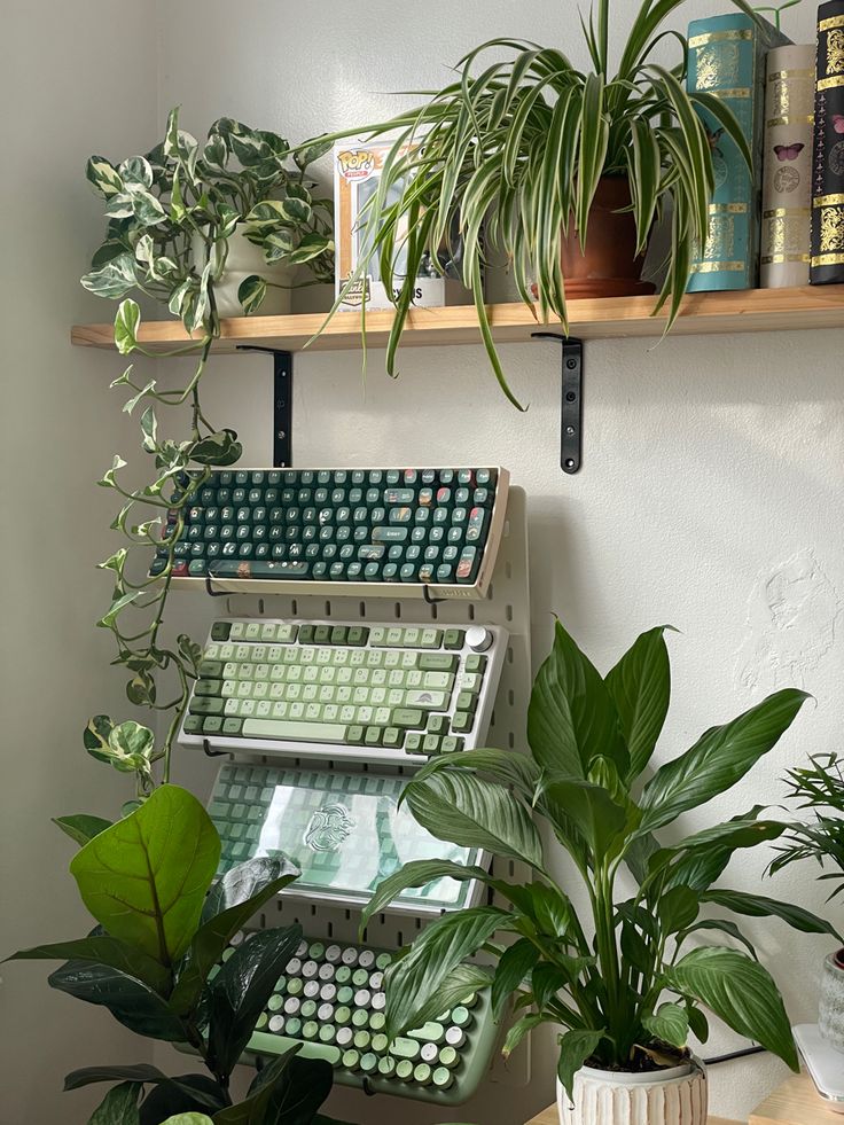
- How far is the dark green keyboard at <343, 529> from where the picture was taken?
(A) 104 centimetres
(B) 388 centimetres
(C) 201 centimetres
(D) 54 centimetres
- C
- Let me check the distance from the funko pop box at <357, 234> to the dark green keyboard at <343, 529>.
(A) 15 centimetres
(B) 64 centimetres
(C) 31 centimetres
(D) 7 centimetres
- C
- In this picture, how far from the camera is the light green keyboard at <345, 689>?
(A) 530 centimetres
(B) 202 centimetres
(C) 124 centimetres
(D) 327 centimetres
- B
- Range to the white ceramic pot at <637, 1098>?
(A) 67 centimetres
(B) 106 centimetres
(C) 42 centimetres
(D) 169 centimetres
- D
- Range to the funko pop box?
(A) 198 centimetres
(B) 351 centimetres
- A
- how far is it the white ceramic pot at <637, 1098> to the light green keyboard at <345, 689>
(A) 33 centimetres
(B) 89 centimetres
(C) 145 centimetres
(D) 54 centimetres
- D
